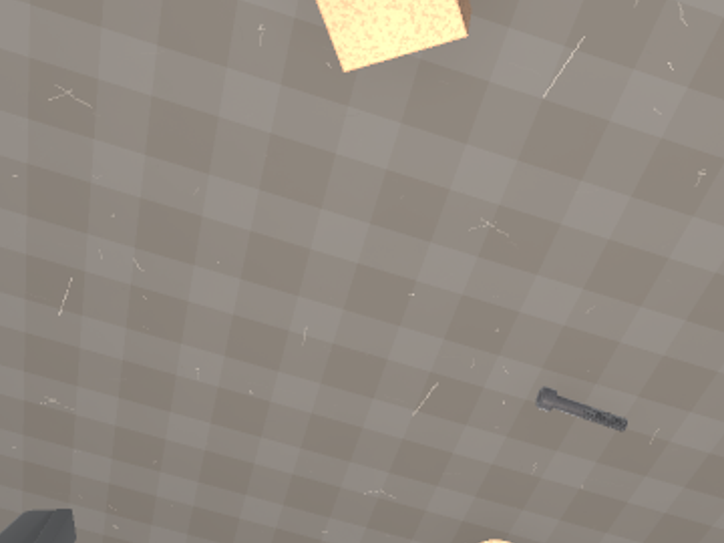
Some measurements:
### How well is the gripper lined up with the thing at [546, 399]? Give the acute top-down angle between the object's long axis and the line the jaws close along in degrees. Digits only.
19

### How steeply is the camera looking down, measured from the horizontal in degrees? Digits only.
55

